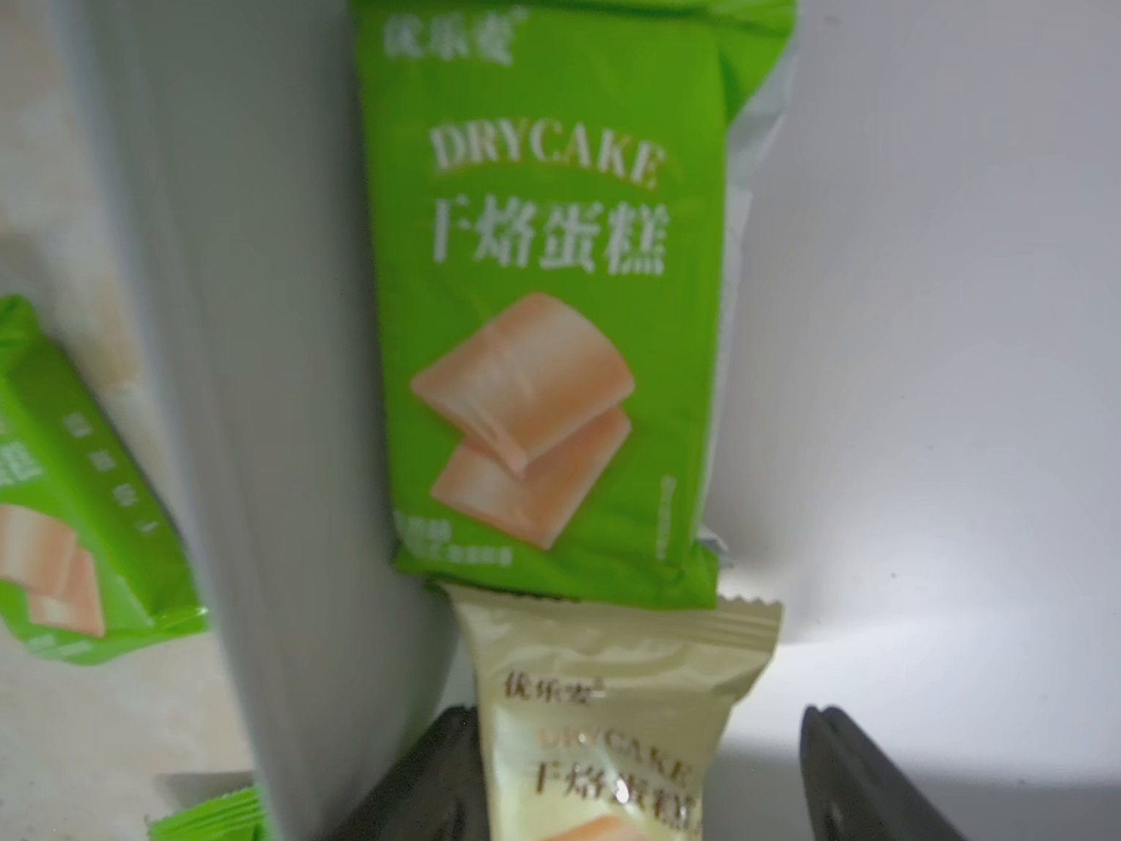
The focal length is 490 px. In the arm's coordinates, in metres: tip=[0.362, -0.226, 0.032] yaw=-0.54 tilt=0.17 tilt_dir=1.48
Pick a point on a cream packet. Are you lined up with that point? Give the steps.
Cream packet: pixel (608, 744)
Going straight down, the gripper lands at: (622, 712)
Error right in the picture ≈ -0.001 m
Error up in the picture ≈ 0.013 m (measured parallel to the ground, though from here the point appears below the landing spot)
Picture right, in the arm's axes = (cos(yaw), sin(yaw)) = (cos(-0.54), sin(-0.54)) = (0.858, -0.514)
Picture up, in the arm's axes = (-sin(yaw), cos(yaw)) = (0.514, 0.858)
Move = error right × picture right + error up × picture up = -0.001 × (0.858, -0.514) + 0.013 × (0.514, 0.858) = (0.006, 0.012) m
New position = tip + move = (0.362, -0.226) + (0.006, 0.012) = (0.368, -0.214) m
Distance to move = √(0.006² + 0.012²) = 0.013 m
Lined up (within 0.02 m)? 0.013 < 0.02, so yes
